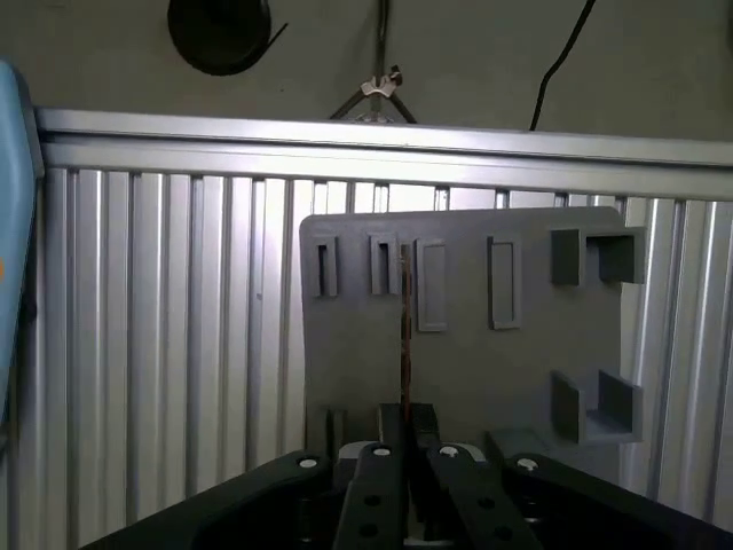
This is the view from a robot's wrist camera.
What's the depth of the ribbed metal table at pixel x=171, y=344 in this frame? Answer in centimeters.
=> 29.6 cm or so.
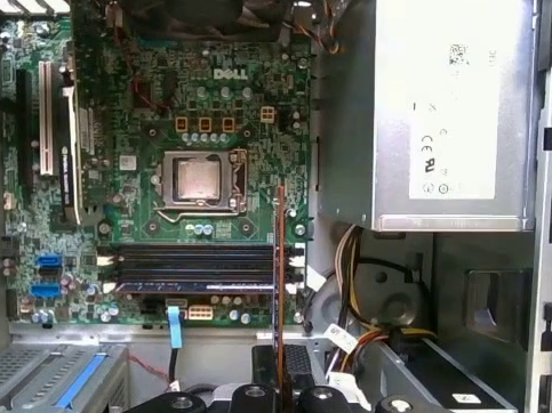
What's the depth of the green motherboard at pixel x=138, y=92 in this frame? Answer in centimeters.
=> 35.2 cm or so.
